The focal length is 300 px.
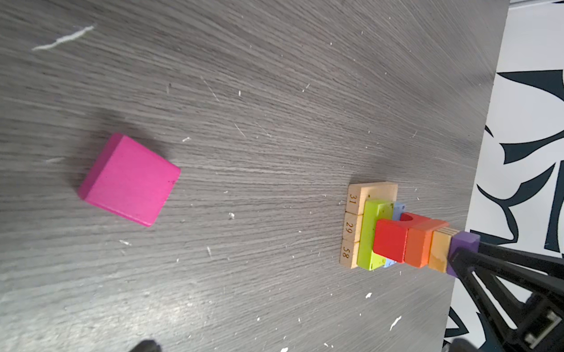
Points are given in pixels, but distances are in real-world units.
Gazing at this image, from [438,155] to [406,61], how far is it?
16.9 centimetres

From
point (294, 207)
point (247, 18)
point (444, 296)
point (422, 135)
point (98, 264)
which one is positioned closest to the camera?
point (98, 264)

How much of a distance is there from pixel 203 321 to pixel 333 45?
20.5 cm

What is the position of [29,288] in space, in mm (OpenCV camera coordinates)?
(-102, 43, 128)

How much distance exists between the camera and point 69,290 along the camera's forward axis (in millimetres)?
137

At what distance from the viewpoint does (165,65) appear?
5.98 inches

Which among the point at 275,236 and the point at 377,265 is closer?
the point at 275,236

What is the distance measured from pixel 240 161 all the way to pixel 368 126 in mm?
149

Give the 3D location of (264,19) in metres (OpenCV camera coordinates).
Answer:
(-0.010, -0.089, 0.187)

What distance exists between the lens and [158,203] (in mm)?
143

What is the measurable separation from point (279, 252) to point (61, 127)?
15.0 centimetres

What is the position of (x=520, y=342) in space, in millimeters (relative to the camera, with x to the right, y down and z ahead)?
(158, 103, 185)

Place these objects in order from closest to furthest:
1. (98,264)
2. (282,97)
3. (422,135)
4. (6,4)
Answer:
(6,4) < (98,264) < (282,97) < (422,135)

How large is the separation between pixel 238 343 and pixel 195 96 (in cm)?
15.8

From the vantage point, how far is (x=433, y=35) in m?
0.35

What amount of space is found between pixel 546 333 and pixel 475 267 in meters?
0.05

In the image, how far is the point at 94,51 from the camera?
0.433 feet

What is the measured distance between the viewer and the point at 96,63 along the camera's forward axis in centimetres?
13.3

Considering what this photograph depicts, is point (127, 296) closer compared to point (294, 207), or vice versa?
point (127, 296)

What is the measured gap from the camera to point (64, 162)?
0.426 feet

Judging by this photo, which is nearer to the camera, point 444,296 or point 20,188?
point 20,188

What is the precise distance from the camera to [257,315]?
219 mm

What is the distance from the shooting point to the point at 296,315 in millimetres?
250
